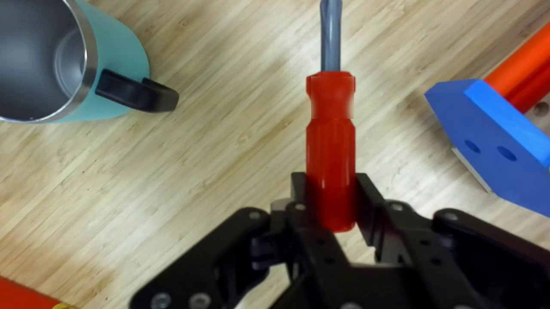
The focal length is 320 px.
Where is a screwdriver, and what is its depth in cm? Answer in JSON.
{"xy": [331, 185], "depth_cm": 15.1}
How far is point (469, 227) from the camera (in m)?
0.113
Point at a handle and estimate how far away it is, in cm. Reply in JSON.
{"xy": [148, 97], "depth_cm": 20.9}
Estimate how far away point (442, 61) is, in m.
0.299
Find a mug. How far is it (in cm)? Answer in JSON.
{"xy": [75, 62], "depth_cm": 27.7}
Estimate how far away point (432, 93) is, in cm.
26.0
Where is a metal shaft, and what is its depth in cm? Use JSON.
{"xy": [327, 56], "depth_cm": 16.1}
